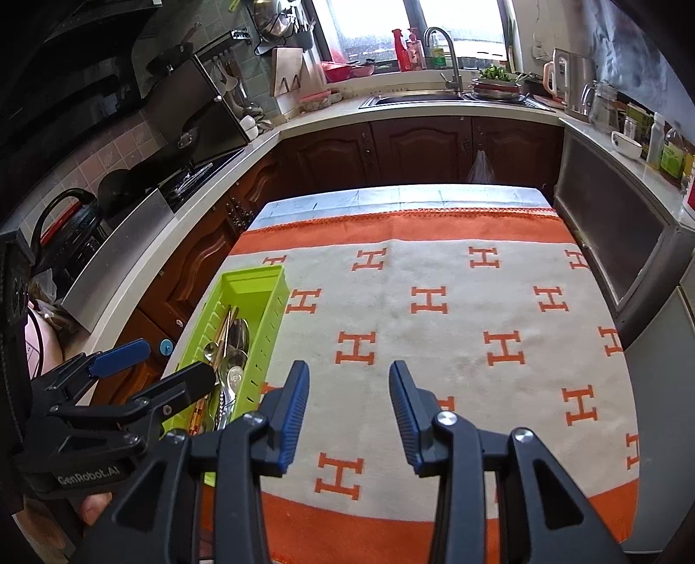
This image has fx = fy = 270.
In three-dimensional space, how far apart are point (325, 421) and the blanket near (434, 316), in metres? 0.175 metres
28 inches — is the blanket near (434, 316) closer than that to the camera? yes
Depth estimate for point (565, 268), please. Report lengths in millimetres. 300 millimetres
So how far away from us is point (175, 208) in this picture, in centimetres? 55.7 centimetres
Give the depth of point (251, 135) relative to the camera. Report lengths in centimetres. 84.1 centimetres
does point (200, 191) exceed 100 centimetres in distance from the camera no
